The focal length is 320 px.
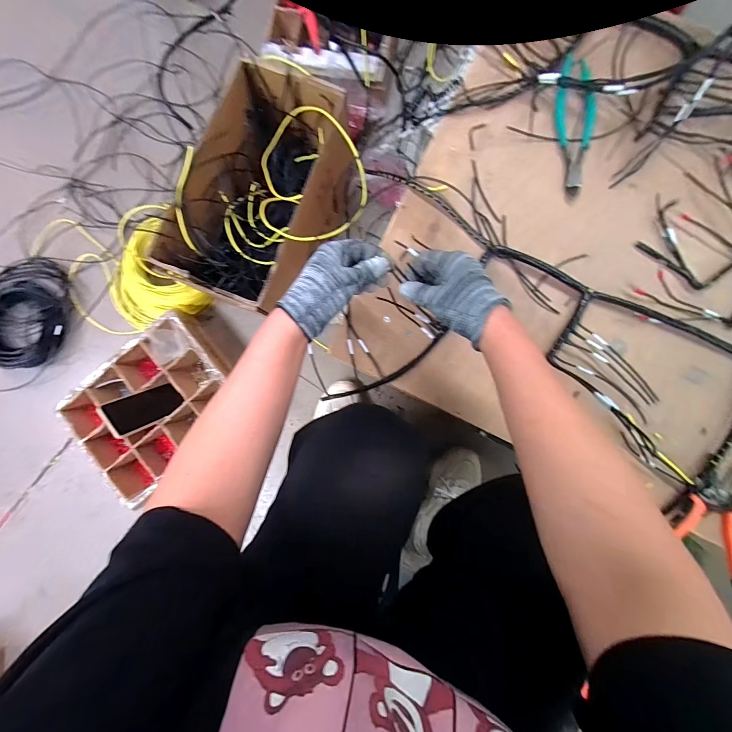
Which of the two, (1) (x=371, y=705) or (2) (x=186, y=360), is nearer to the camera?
(1) (x=371, y=705)

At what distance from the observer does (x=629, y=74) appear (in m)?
0.453

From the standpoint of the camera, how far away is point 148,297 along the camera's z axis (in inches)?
29.99

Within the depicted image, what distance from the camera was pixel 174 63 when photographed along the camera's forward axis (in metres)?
0.805

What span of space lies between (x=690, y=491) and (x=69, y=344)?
3.931 ft

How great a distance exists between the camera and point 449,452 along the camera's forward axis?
730mm

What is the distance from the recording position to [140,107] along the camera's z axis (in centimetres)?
80.2

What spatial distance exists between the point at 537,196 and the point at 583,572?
0.457 meters

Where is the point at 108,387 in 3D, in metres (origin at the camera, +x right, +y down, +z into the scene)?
(-0.576, 0.049, 0.721)

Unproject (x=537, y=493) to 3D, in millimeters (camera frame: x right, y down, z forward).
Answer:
(150, 111, 282)

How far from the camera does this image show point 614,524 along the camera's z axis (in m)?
0.233

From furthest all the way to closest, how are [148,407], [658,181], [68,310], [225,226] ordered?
[68,310]
[148,407]
[225,226]
[658,181]

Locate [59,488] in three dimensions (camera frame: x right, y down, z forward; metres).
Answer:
(-0.739, 0.294, 0.776)

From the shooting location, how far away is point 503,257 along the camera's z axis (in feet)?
1.493

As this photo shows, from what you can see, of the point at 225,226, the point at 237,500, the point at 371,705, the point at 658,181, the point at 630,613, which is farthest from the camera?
the point at 225,226

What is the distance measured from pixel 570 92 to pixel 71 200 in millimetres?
1081

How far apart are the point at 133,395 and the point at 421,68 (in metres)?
0.975

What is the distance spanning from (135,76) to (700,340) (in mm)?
1281

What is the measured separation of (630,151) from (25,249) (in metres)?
1.282

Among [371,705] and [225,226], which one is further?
[225,226]

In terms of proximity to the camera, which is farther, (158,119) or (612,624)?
(158,119)

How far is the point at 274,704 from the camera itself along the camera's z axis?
170 millimetres

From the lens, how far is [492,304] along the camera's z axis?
0.313m
